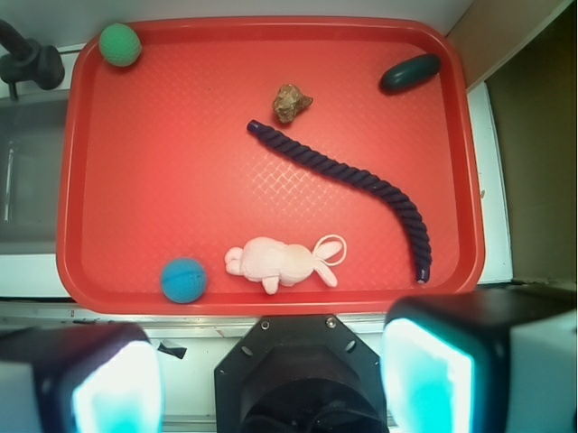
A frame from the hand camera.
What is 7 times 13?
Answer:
7 times 13 is 91.
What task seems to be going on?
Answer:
A gripper seems to be positioned to pick up or sort small objects on a surface.
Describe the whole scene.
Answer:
A red tray holds a green ball, a blue ball, a dark twisted rope-like piece, a pale pink animal-shaped toy, a small brown lump and a dark green oblong object. Part of a black gripper shows at the bottom edge, with bright cyan glows on both sides. A grey basin-like area is at the left and a brown panel is at the right.
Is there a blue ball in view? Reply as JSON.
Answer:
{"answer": "yes"}
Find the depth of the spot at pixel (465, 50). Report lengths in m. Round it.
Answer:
About 0.28 meters
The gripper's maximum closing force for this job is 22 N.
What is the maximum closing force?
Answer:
The maximum closing force is 22 N.
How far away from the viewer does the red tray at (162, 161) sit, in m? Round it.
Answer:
About 0.29 meters
